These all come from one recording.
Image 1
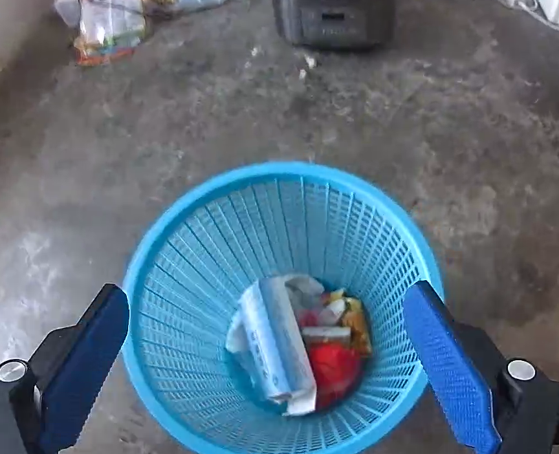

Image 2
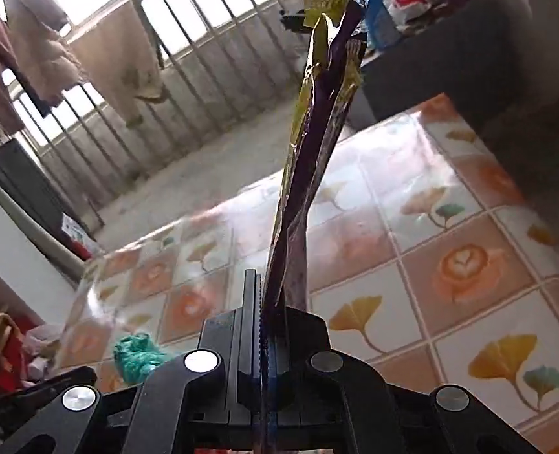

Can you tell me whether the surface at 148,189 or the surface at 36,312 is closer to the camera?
surface at 36,312

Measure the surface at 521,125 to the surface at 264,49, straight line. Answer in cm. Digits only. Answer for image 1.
46.6

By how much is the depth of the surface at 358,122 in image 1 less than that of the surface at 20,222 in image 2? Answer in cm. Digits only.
79.7

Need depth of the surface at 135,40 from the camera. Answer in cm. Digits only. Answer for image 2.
197.3

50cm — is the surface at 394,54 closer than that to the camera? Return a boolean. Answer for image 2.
False

